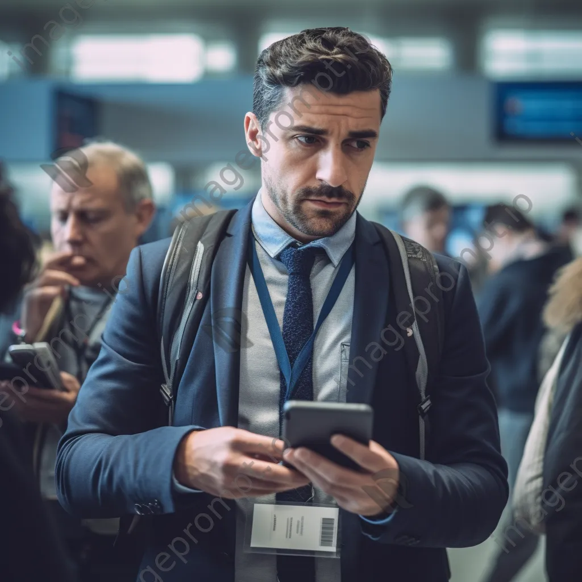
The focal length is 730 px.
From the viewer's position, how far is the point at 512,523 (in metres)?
3.04

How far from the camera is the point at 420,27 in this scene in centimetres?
869

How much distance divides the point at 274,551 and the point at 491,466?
1.61 feet

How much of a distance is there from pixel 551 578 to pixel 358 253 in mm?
1027

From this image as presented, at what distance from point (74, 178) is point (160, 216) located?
19.2 ft

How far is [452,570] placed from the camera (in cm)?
411

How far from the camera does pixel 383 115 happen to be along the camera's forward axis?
5.72ft

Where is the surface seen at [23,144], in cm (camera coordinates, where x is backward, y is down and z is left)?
(-745, -148, 272)

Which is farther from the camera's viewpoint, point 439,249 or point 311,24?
point 311,24

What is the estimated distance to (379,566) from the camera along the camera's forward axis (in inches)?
60.2

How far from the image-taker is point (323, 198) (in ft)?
5.28

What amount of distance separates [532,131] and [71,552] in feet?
22.6

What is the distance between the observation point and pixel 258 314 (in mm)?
1635

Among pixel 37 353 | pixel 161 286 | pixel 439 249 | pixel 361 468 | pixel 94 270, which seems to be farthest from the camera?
pixel 439 249

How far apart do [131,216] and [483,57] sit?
710cm

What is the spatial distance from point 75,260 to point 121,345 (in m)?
0.94

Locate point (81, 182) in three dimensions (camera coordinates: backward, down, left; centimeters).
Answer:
(-249, -37, 71)

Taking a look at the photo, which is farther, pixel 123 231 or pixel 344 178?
pixel 123 231

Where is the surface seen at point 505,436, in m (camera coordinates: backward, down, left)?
(-4.28, 0.85, -1.25)

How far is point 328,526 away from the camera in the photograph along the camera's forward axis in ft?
4.99

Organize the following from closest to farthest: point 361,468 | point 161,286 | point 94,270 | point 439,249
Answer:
1. point 361,468
2. point 161,286
3. point 94,270
4. point 439,249

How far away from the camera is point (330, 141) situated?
1.60 metres

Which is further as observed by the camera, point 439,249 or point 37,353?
point 439,249
